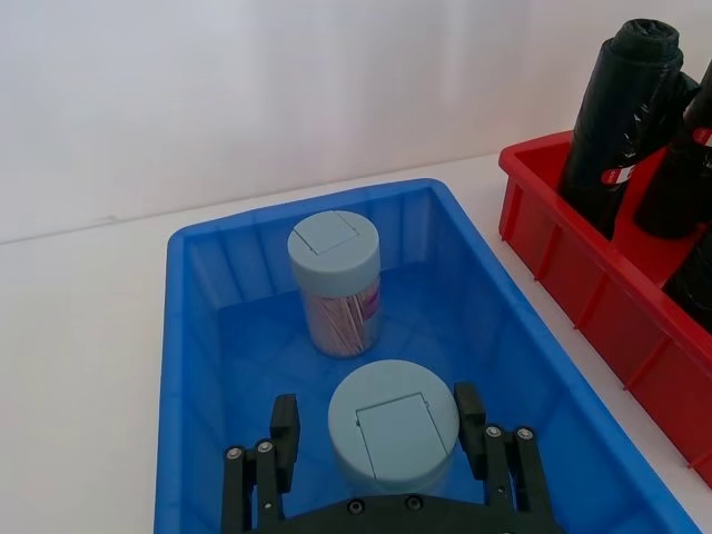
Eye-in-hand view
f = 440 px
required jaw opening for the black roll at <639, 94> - 5 cm
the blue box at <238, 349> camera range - 28 cm
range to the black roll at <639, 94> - 22 cm
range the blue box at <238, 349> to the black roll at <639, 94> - 26 cm
